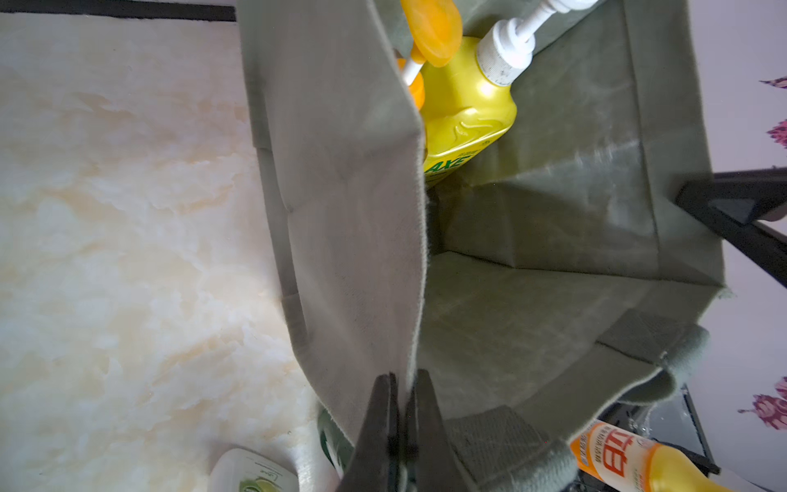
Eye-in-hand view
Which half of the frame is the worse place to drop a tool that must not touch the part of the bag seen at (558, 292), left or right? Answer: right
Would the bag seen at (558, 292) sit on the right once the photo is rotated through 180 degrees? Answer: no
